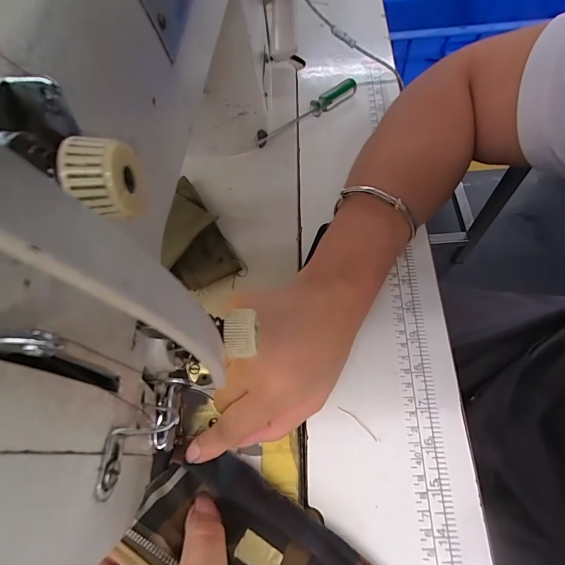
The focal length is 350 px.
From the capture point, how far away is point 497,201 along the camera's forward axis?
0.839 metres

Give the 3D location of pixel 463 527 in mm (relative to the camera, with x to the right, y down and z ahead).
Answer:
(112, 152, 205)

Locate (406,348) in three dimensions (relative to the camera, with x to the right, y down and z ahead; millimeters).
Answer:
(95, 50, 260)

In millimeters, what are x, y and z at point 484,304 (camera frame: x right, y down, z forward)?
(271, 29, 453)

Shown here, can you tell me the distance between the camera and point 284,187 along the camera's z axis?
0.343m

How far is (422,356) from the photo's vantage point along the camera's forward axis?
0.256 metres

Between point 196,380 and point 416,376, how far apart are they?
6.41 inches

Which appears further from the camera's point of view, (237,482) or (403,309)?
(403,309)

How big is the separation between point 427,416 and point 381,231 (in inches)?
5.28

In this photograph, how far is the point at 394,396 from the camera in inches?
9.66

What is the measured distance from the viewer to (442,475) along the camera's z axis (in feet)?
0.722

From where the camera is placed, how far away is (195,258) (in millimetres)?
303

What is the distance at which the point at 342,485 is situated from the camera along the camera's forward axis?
0.734 ft

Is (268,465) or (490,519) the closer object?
(268,465)

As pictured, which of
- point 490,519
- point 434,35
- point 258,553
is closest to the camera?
point 258,553

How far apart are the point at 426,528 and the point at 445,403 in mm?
79

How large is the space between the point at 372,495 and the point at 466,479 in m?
0.063

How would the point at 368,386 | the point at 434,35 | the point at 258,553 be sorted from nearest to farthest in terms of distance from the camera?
the point at 258,553 → the point at 368,386 → the point at 434,35

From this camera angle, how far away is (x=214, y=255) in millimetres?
307

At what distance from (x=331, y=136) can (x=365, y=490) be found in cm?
31.5

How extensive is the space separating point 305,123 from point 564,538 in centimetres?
46.4

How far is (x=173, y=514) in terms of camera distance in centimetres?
21.0

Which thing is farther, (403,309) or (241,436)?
(403,309)
